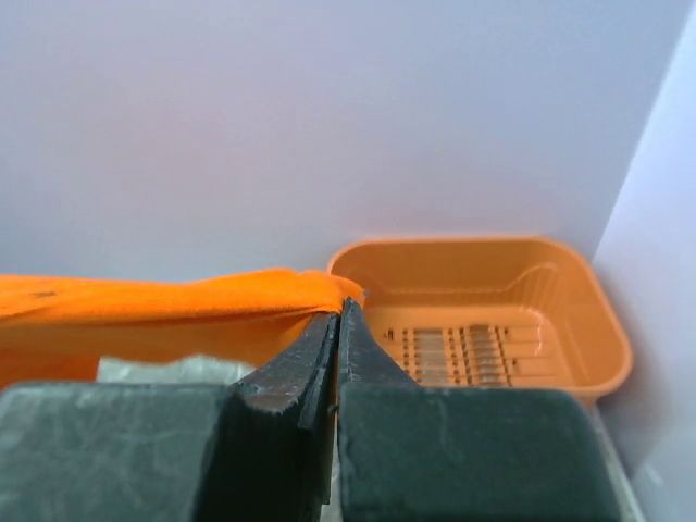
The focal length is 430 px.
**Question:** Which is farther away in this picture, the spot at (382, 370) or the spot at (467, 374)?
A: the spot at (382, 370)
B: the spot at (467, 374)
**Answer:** B: the spot at (467, 374)

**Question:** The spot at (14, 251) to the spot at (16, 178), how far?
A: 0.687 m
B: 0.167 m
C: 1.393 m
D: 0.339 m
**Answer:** B: 0.167 m

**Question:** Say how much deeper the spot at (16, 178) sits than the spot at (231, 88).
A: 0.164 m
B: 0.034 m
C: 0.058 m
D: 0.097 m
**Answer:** D: 0.097 m

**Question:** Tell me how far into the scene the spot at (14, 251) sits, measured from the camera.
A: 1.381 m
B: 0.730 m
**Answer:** B: 0.730 m

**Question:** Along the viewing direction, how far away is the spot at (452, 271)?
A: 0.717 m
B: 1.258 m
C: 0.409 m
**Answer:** A: 0.717 m

